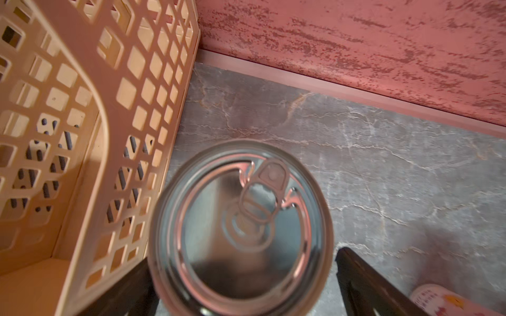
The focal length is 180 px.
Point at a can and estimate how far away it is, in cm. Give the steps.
Position in the image: (241, 244)
Edges: (150, 228), (332, 226)
Apparent size = √((332 - 150)² + (228 - 226)²) = 182 px
Physical size ≈ 8.7 cm
Distance = focal length · physical size / apparent size = 180 · 8.7 / 182 = 8.6 cm
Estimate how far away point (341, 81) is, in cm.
24.9
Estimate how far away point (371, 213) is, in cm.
20.5
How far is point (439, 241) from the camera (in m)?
0.207
